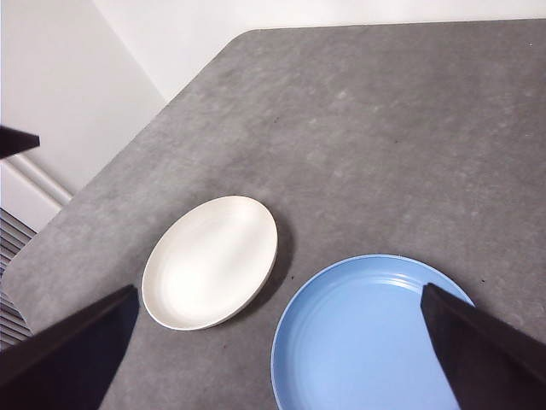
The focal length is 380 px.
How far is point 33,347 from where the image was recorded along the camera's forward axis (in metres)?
0.084

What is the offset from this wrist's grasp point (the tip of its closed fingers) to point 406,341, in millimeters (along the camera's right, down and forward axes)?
(119, 100, 243)

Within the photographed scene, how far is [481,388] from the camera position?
0.302 feet

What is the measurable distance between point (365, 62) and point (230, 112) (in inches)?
10.49

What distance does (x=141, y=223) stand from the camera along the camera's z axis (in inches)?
25.53

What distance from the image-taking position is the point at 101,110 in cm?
140.6

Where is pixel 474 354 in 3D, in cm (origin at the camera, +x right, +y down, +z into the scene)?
(4.7, 3.7, 9.4)

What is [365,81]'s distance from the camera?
2.111 ft

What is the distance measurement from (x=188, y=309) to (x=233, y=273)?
2.75 inches

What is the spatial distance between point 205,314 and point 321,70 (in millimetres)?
487

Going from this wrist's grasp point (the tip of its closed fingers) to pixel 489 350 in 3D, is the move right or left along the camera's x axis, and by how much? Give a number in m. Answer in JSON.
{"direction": "right", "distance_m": 0.047}

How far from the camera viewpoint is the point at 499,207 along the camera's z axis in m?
0.415

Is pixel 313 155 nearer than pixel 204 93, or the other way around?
pixel 313 155

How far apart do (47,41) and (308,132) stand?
103.8 cm

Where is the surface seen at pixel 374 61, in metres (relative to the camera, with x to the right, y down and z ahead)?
(0.163, -0.247, 0.668)

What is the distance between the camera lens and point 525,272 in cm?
36.5

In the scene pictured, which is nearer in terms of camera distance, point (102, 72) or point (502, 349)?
point (502, 349)

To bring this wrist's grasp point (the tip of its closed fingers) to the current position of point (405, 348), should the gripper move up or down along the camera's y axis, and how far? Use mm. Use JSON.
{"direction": "down", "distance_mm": 106}

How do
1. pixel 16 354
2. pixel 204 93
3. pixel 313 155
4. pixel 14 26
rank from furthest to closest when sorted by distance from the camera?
pixel 14 26 → pixel 204 93 → pixel 313 155 → pixel 16 354

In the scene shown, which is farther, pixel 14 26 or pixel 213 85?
pixel 14 26

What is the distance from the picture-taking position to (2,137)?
0.328m

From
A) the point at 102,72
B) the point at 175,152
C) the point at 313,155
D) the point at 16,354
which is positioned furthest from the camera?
the point at 102,72

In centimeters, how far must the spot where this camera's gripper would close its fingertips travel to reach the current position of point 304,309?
30.0

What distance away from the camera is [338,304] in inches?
16.01

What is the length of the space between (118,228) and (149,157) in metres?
0.172

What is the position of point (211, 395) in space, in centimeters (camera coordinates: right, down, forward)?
(-7.3, 20.5, 41.3)

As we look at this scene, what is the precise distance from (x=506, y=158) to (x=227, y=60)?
0.658 meters
